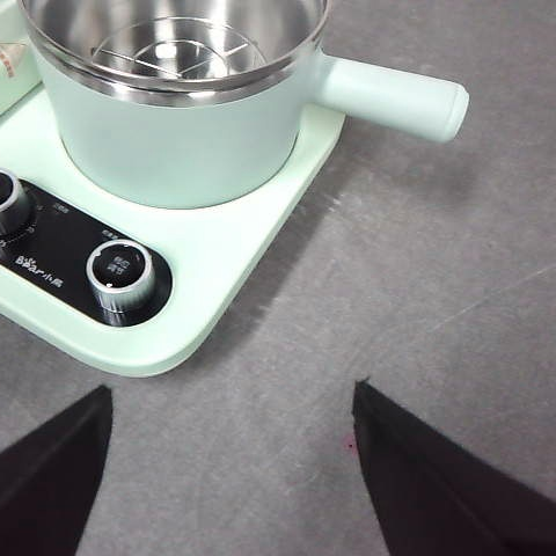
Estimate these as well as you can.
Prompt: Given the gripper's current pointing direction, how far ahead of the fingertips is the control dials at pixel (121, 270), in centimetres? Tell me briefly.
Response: About 14.3 cm.

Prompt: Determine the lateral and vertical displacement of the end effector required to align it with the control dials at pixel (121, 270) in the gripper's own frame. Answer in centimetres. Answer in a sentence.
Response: Shift 5.6 cm left and 2.0 cm down.

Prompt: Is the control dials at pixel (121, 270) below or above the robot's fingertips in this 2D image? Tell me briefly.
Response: In the 2D image, the control dials at pixel (121, 270) is above the robot's fingertips.

